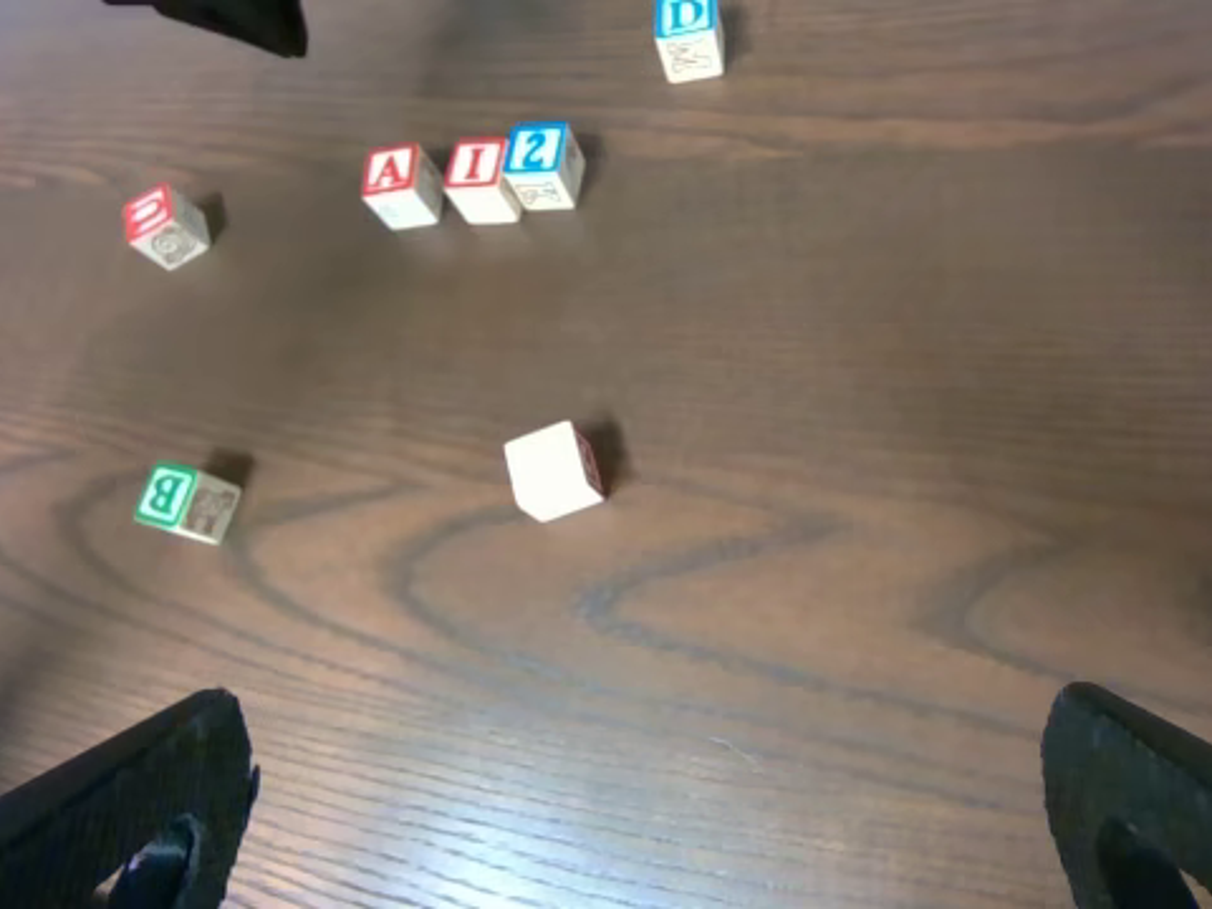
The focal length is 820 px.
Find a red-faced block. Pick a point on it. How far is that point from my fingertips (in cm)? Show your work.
Where the fingertips would meet: at (632, 751), depth ≈ 9.5 cm
Red-faced block: at (165, 223), depth ≈ 45.3 cm
Ahead = object depth - fingertip depth = 45.3 - 9.5 = 35.8 cm
Right of the fingertips ≈ -26.1 cm
Down from the fingertips ≈ -16.1 cm
Distance = √(ahead² + right² + down²) = √(35.8² + (-26.1)² + (-16.1)²) = 47.1 cm
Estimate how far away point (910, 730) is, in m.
0.30
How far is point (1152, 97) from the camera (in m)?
0.35
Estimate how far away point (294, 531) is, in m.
0.40
